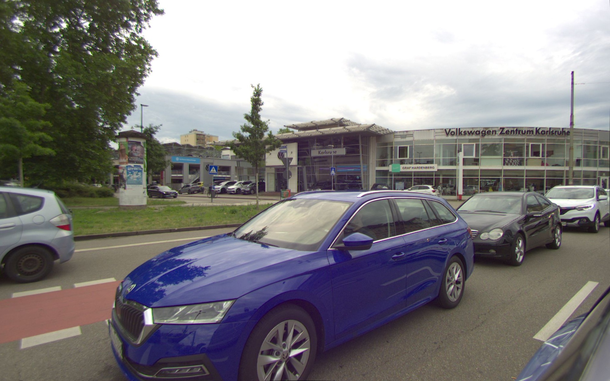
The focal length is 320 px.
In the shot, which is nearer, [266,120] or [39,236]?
[39,236]

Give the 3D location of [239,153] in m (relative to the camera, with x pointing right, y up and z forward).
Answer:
(-3.25, 1.70, 16.69)

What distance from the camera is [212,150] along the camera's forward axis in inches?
3035

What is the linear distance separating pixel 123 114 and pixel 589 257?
1132 inches

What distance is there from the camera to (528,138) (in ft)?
110

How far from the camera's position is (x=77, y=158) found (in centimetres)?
2186

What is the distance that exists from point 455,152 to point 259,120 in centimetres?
2874

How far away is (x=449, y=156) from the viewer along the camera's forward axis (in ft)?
118

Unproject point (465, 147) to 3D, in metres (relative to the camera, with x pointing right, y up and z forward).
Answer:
(19.31, 4.40, 36.98)

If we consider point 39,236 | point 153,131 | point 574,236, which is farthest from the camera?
point 153,131

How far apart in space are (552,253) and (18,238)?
10243mm

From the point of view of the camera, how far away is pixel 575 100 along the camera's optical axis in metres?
31.1

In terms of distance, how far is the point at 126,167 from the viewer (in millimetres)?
17019

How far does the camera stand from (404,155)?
131 feet

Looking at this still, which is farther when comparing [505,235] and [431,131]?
[431,131]

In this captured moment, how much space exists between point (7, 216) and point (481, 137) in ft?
119

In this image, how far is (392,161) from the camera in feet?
130

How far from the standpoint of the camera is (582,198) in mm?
10750

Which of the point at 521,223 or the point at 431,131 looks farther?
the point at 431,131

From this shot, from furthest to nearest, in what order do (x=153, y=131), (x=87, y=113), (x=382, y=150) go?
1. (x=382, y=150)
2. (x=153, y=131)
3. (x=87, y=113)

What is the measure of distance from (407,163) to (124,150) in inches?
1095

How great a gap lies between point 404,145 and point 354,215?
1508 inches

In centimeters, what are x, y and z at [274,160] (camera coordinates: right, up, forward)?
(-349, 341, 4216)
